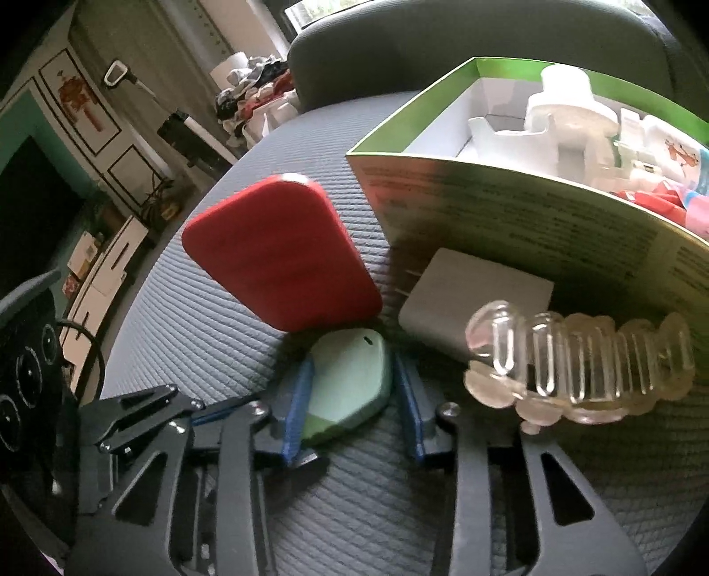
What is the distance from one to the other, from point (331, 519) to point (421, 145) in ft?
0.693

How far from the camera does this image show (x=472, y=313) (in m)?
0.100

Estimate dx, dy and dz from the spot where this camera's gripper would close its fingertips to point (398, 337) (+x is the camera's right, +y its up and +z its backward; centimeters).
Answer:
(2.0, 1.3, -0.3)

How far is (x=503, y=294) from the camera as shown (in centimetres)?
9.8

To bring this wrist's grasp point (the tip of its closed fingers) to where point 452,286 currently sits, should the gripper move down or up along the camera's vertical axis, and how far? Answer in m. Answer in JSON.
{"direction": "up", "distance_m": 0.038}

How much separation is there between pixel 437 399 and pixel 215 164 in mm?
1385

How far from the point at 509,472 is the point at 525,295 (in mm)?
67

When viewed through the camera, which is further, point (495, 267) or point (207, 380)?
point (207, 380)

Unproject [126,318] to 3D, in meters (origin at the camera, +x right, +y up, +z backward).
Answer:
(-0.323, -0.040, -0.279)

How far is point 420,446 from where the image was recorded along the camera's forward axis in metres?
0.066

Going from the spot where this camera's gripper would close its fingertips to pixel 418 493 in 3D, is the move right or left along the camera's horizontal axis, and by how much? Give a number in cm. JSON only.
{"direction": "right", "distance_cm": 2.4}

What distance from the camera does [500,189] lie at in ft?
0.264

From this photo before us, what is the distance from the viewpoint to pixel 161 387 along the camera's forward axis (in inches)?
4.86

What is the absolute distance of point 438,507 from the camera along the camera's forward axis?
7.9 centimetres

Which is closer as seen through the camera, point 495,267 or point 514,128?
point 495,267

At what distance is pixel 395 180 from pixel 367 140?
0.030m

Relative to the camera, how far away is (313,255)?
105 mm

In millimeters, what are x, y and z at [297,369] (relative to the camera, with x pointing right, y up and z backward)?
(-24, -33, -107)

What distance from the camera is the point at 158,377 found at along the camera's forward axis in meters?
0.185

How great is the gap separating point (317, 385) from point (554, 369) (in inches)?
3.76

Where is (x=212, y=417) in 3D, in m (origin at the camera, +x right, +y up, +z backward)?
(-0.070, -0.062, -0.109)

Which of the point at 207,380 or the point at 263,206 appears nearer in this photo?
the point at 263,206

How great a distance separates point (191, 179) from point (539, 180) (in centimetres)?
236.9

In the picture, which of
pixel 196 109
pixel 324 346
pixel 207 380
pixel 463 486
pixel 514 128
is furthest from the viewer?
pixel 196 109

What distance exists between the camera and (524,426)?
61 millimetres

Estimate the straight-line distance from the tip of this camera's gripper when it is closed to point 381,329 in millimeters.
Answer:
22

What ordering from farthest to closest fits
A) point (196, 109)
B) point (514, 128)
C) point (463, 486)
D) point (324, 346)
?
1. point (196, 109)
2. point (514, 128)
3. point (324, 346)
4. point (463, 486)
